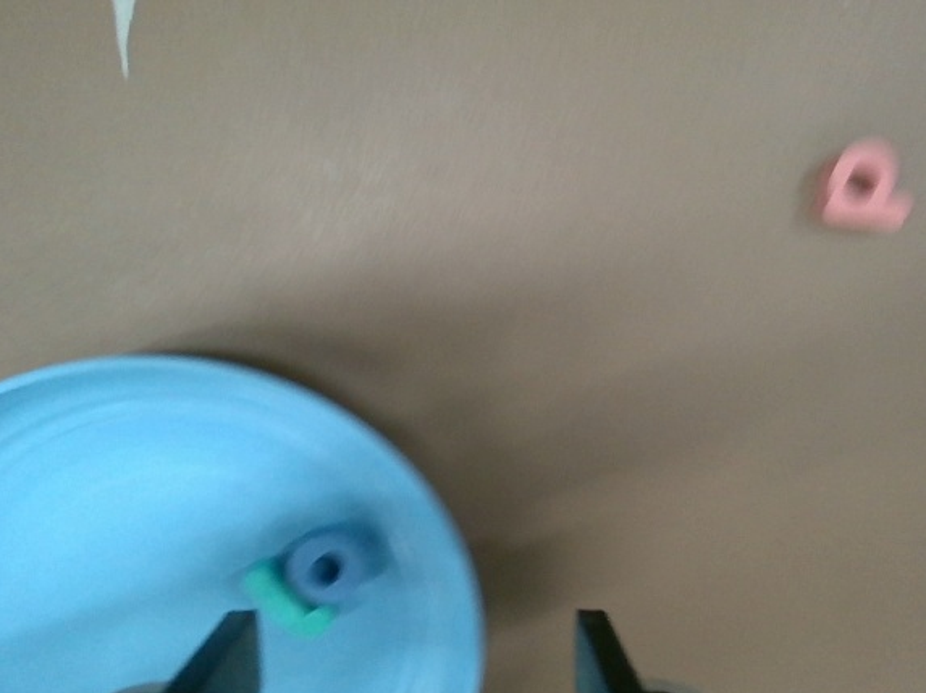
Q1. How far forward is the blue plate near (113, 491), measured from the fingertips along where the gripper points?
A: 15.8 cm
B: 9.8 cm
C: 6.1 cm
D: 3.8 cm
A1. D

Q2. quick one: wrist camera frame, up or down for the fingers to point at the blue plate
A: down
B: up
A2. B

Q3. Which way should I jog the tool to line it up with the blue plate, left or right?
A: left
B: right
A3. A

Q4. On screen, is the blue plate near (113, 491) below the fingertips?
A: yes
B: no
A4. B

